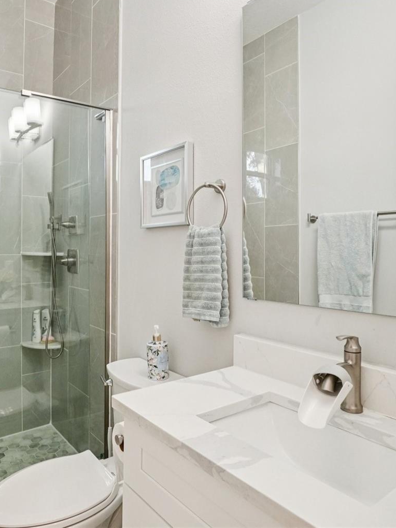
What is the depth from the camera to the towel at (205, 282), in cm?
118.8
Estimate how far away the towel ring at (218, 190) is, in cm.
119.9
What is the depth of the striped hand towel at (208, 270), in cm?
118.8
